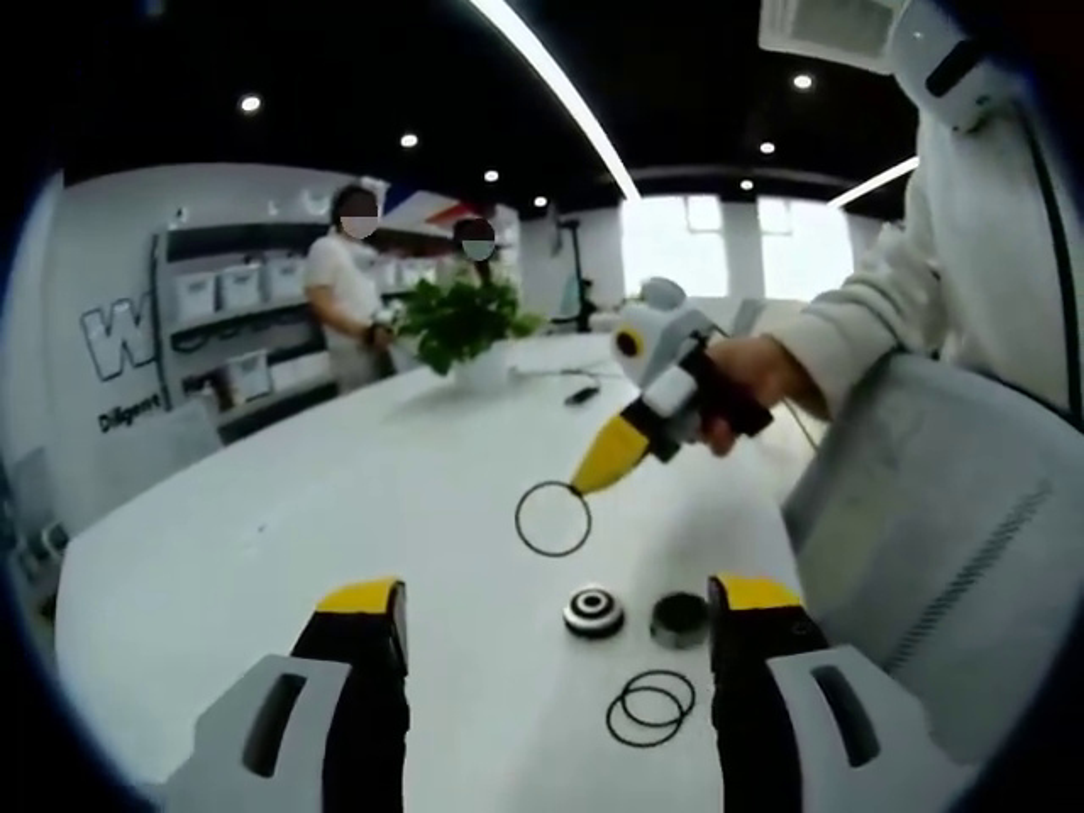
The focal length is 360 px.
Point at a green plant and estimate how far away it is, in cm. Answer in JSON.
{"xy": [458, 320], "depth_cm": 79.2}
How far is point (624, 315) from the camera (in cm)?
28.5
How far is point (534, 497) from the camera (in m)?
0.406
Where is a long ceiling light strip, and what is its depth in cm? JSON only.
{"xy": [600, 139], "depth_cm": 263.0}
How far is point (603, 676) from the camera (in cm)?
18.0
